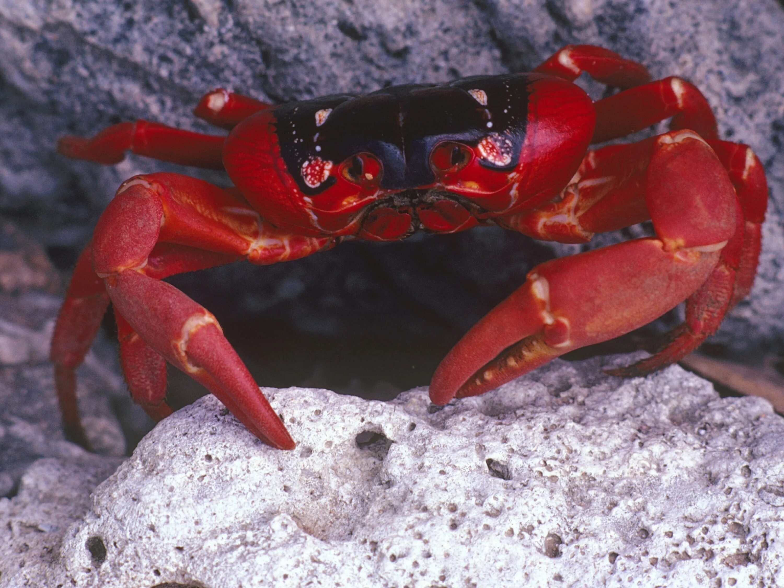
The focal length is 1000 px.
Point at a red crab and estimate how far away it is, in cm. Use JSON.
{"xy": [430, 194], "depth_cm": 27.1}
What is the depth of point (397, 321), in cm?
36.8
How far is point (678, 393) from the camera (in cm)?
26.8
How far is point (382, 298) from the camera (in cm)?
37.5
